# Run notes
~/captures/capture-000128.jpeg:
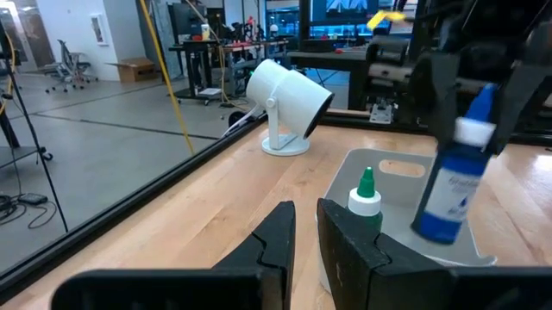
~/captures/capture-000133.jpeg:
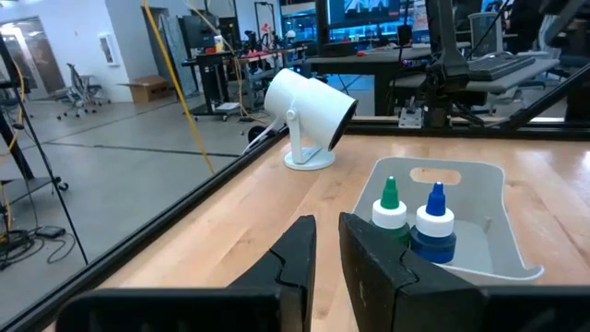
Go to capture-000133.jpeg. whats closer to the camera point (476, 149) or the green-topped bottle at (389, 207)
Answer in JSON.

{"answer": "green-topped bottle at (389, 207)"}

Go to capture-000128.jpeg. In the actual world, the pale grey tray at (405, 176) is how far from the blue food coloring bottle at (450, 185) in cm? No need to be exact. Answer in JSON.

{"answer_cm": 18}

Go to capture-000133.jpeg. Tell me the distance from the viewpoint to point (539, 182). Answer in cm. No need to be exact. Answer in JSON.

{"answer_cm": 45}

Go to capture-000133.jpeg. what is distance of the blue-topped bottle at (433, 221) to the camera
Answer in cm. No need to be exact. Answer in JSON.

{"answer_cm": 23}

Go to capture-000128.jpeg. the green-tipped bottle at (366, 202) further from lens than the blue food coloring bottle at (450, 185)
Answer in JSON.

{"answer": true}

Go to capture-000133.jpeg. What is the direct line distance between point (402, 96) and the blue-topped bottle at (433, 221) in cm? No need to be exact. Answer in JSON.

{"answer_cm": 91}

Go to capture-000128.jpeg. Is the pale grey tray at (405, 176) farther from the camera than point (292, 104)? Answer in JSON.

{"answer": false}

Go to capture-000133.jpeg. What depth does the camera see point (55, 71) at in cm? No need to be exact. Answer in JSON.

{"answer_cm": 492}

